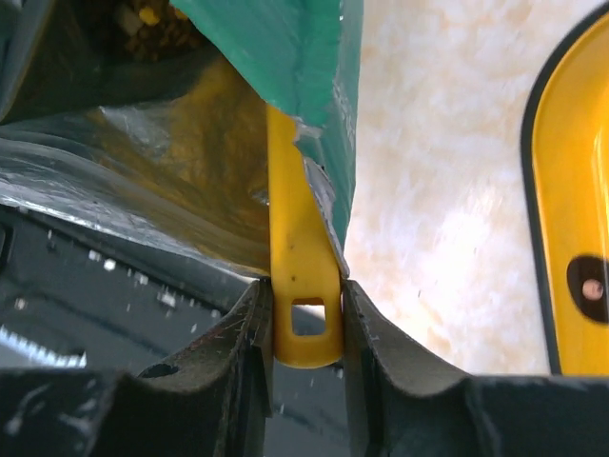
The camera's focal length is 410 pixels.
Is it the case that point (2,349) is closer to the camera than point (545,183)? Yes or no? -> no
Which is at a greater distance from the camera, point (131,381) or point (151,149)? -> point (151,149)
What depth does the camera see point (576,407) at? -> approx. 0.031 m
How far into the scene is point (490,24), counting from the camera? -> approx. 0.293 m
What's the z-distance of point (540,316) from the camera? -> approx. 0.324 m
Measure how far point (151,149) and point (2,349) are from each other. -> approx. 0.396 m
